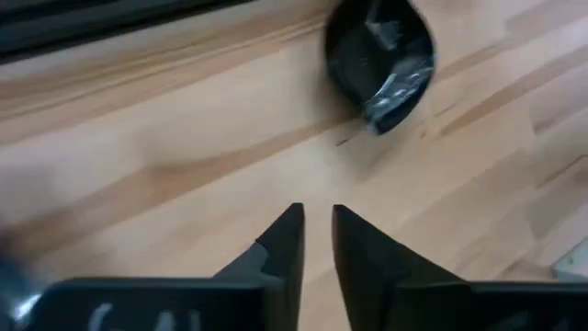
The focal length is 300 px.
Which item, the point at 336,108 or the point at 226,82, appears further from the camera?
the point at 336,108

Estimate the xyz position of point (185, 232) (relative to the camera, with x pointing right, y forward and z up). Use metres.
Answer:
(-0.066, 0.177, -0.038)

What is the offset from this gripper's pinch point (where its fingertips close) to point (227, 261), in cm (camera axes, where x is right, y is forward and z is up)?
(-5.3, 7.5, -3.9)

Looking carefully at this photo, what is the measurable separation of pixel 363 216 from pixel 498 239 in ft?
0.47

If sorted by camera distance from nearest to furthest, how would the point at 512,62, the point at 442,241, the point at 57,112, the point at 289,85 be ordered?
the point at 57,112 < the point at 289,85 < the point at 442,241 < the point at 512,62

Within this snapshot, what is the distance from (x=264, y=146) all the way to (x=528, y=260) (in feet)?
0.89

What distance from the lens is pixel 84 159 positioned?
161 millimetres

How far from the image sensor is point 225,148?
0.613 ft

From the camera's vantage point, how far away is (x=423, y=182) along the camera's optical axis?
23.8cm

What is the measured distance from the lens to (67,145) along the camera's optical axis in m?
0.16

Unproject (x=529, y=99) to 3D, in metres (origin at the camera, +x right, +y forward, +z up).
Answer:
(0.225, 0.284, 0.066)

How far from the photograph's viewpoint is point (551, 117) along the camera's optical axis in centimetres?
29.4

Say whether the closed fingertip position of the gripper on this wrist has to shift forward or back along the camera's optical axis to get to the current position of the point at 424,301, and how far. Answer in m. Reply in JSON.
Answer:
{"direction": "back", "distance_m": 0.061}

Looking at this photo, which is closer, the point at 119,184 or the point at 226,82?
the point at 119,184

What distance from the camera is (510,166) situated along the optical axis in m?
0.27

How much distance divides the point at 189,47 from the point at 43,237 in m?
0.13

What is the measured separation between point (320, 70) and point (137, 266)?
0.17 meters

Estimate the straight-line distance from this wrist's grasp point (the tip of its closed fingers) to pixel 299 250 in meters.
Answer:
0.04

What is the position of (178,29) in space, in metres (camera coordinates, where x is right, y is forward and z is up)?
(-0.071, 0.179, 0.084)

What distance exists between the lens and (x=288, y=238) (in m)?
0.08

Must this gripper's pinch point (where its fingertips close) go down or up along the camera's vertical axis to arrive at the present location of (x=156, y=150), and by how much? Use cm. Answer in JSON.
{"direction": "up", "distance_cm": 2.9}

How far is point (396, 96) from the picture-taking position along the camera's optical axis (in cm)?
20.8

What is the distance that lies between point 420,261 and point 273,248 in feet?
0.11

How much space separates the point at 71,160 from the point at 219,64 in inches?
3.89

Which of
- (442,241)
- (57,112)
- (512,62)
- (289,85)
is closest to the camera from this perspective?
(57,112)

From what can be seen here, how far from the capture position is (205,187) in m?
0.18

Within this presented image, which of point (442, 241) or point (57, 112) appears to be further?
point (442, 241)
